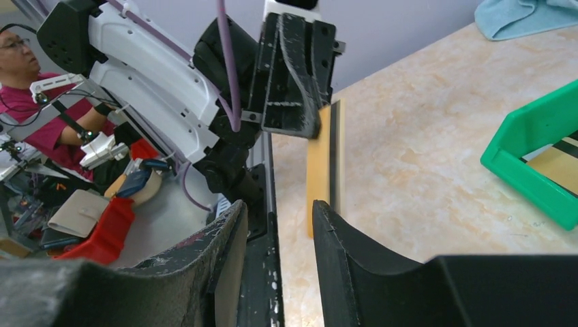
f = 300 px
How should I move, left or right, to get my gripper in line with the green bin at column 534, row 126?
right
How far should the end effector advance along its axis to be level with the green bin?
~6.8 in
